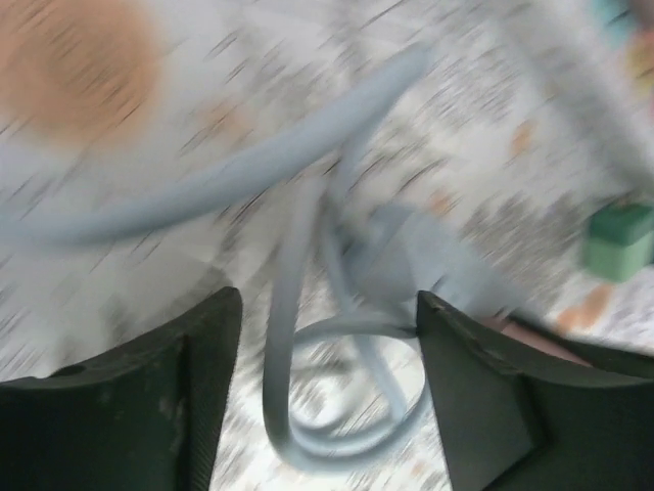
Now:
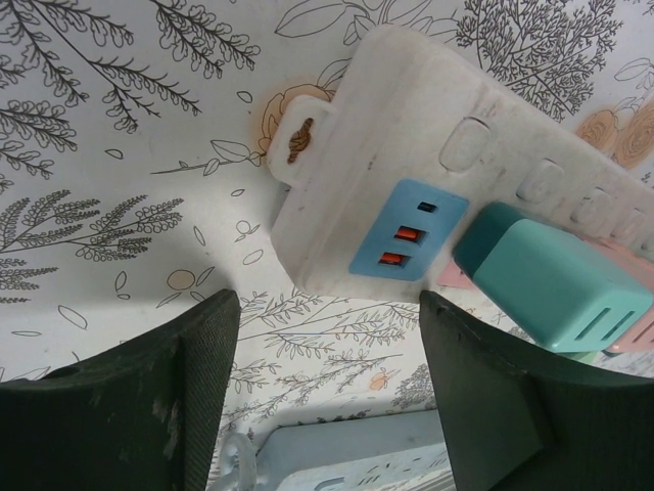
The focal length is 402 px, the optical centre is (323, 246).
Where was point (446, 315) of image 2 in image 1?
on the gripper
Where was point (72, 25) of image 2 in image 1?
out of view
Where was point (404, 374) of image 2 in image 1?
[465, 210]
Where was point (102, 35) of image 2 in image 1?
out of view
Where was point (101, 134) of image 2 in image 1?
out of view
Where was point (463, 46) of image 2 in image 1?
out of view
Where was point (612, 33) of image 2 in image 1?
out of view
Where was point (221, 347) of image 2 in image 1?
on the gripper
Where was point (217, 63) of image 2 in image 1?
out of view
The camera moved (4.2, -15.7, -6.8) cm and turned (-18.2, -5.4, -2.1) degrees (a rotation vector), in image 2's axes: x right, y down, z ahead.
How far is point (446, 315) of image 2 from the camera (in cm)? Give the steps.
Match in image 1: it moves with the camera, so can't triangulate
Estimated depth ≈ 11.5 cm
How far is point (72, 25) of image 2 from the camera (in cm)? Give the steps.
Match in image 1: out of view, so can't triangulate
Estimated depth ≈ 8.6 cm
